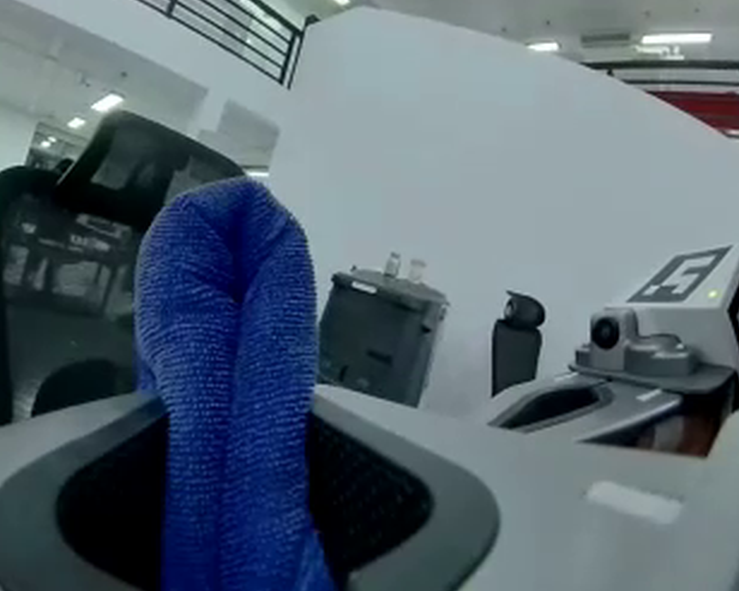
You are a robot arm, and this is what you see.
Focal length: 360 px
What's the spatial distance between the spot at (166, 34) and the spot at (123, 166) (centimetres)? roughly 308.6 centimetres
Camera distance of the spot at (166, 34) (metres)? roughly 2.258 metres
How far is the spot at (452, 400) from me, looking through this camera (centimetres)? roughly 233.2 centimetres
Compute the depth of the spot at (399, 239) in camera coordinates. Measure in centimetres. roughly 262.6 centimetres
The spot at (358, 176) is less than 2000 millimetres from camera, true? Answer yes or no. no
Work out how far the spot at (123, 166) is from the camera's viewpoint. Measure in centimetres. roughly 39.8 centimetres
